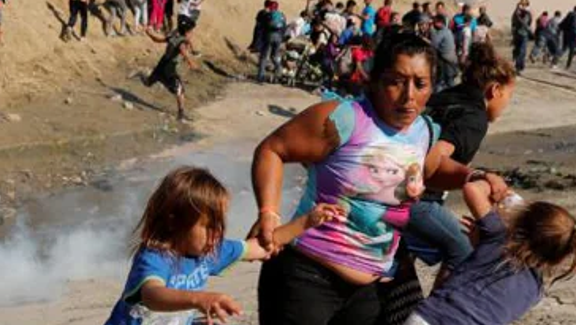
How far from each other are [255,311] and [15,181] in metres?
7.81

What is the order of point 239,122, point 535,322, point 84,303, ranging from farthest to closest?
point 239,122
point 84,303
point 535,322

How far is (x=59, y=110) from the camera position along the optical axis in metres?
18.6

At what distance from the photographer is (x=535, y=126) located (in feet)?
73.5

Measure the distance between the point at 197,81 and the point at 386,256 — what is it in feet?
59.5

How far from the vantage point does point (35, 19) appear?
21331mm

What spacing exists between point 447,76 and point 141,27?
6.83 meters

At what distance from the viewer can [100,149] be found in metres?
17.1

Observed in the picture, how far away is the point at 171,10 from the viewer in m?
24.0

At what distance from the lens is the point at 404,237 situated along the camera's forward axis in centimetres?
518

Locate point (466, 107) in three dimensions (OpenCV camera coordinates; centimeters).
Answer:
(79, -24, 525)

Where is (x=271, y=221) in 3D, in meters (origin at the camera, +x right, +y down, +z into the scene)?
(-0.06, 0.21, 4.23)

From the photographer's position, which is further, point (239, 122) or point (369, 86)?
point (239, 122)

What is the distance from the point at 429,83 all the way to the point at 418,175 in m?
0.36

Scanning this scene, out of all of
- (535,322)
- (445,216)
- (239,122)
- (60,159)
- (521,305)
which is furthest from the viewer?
(239,122)

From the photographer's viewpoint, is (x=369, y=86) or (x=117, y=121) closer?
(x=369, y=86)

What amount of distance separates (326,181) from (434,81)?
0.55 metres

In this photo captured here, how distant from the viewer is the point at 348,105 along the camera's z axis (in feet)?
14.3

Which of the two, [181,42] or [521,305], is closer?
[521,305]

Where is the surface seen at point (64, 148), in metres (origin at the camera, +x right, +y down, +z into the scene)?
(-3.18, -0.20, 17.08)

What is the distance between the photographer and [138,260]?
13.0 feet

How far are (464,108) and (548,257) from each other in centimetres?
128

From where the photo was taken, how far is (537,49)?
31.0 meters
